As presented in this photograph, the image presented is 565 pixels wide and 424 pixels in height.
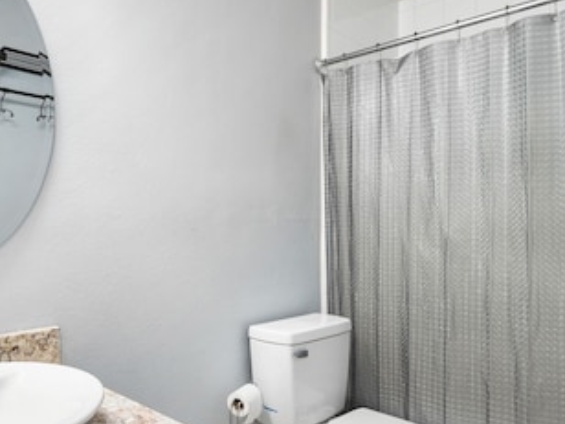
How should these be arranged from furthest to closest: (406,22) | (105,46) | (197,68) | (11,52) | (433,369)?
(406,22)
(433,369)
(197,68)
(105,46)
(11,52)

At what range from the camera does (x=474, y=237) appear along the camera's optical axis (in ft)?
5.69

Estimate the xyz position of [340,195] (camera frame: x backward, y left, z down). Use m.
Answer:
(-2.00, -0.22, -0.06)

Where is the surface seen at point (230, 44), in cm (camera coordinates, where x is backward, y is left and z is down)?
(-163, 20, -58)

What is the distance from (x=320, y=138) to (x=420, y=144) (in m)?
0.42

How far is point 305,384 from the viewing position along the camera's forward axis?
1.58 metres

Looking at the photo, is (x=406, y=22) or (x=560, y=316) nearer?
(x=560, y=316)

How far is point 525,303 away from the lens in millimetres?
1643

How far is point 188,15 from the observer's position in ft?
4.85

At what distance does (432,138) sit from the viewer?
5.97 feet

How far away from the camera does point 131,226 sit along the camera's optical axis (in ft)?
4.14

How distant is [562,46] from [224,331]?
139 cm

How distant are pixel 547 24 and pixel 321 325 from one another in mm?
1200

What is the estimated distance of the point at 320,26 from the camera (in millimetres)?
2068

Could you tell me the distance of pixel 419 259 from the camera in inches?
71.4

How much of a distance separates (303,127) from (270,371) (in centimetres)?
98

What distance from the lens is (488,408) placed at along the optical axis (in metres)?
1.68

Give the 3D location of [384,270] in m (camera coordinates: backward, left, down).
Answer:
(-1.87, -0.37, 0.23)

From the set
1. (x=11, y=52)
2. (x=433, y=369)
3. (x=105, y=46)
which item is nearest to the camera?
(x=11, y=52)

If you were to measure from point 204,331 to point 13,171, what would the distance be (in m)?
0.78

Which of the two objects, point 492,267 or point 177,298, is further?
point 492,267

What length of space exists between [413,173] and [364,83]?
1.37ft
